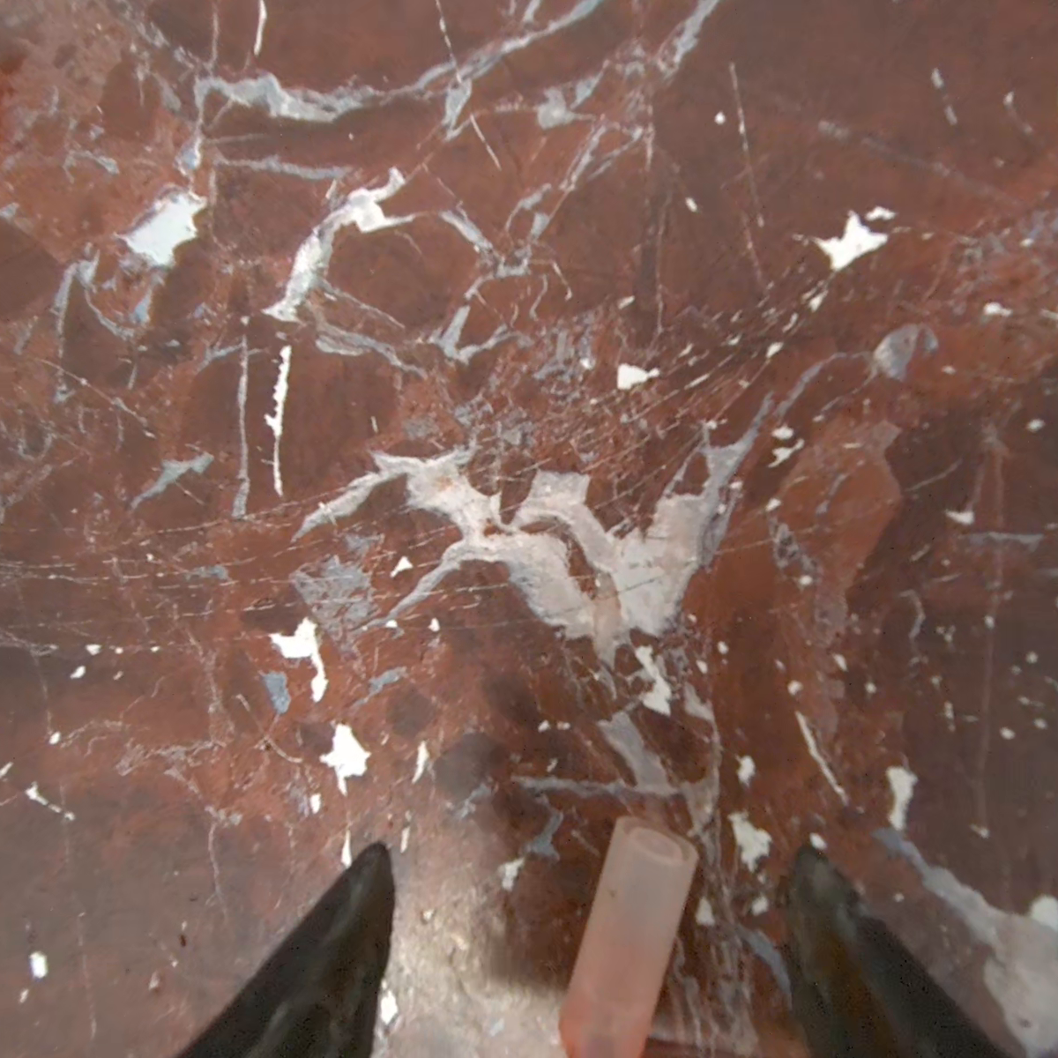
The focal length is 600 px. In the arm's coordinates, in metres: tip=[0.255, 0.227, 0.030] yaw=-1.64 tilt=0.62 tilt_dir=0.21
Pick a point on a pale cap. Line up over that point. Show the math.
Pale cap: at (628, 924)
Going straight down, the gripper lands at: (596, 826)
Error right in the image ≈ 0.006 m
Error up in the image ≈ -0.016 m
Image right, in the arm's axes = (cos(yaw), sin(yaw)) = (cos(-1.64), sin(-1.64)) = (-0.069, -0.998)
Image up, in the arm's axes = (-sin(yaw), cos(yaw)) = (0.998, -0.069)
Move = error right × image right + error up × image up = 0.006 × (-0.069, -0.998) + (-0.016) × (0.998, -0.069) = (-0.016, -0.005) m
New position = tip + move = (0.255, 0.227) + (-0.016, -0.005) = (0.239, 0.222) m
Length of the move = √((-0.016)² + (-0.005)²) = 0.017 m
Already lined up (within 0.02 m)? 0.017 < 0.02, so yes
